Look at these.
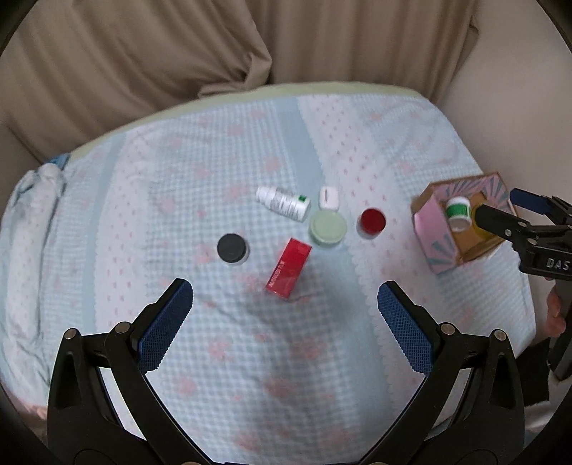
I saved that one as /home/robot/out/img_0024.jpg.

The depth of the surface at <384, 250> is 15.5 in.
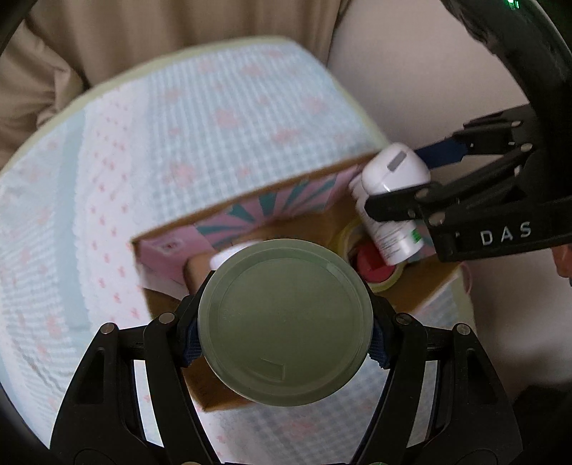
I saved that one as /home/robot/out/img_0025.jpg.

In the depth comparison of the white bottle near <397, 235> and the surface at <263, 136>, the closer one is the white bottle near <397, 235>.
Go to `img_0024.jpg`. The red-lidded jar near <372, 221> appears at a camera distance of 15.3 in.
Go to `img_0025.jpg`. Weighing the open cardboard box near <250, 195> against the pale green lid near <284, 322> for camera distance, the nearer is the pale green lid.
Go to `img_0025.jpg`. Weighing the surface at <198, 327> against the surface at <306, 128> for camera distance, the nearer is the surface at <198, 327>.
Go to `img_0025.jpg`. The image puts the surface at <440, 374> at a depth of 2.0 in.
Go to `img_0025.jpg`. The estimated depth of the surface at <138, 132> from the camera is 11.5 in.
